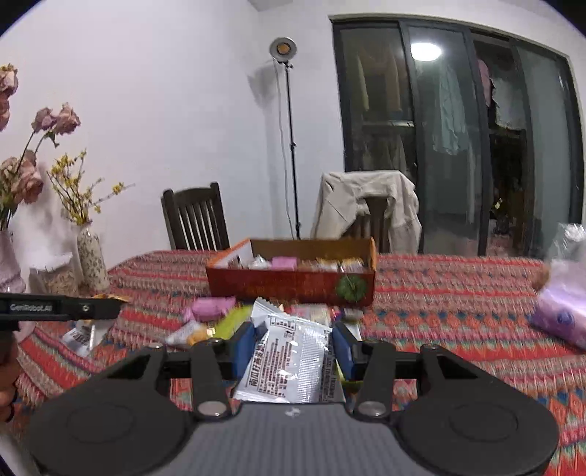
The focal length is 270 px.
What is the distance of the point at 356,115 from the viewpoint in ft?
6.13

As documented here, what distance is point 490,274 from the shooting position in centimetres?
54.4

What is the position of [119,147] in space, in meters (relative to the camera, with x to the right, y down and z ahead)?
(-0.623, -0.417, 0.759)

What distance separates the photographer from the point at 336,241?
676 mm

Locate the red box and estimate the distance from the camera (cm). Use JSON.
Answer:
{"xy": [293, 287], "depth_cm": 49.7}

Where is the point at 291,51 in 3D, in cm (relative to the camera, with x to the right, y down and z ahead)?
(-1.7, -140.7, 139.3)

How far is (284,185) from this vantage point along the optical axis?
82.41 inches

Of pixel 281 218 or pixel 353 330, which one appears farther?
pixel 281 218

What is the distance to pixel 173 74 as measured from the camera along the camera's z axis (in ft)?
3.08

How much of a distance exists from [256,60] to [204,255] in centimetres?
177.6

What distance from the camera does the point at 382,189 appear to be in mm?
1287

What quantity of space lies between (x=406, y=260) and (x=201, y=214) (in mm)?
963

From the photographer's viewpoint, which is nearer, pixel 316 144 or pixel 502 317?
pixel 502 317

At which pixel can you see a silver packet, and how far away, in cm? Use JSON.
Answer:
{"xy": [293, 361], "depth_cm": 11.7}

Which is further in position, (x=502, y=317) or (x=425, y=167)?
(x=425, y=167)

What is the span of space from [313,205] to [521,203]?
273.0 cm

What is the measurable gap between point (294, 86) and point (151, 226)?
1590mm

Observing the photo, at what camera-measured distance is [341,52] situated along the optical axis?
166.7 cm

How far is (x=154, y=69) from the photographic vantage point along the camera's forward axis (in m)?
0.82
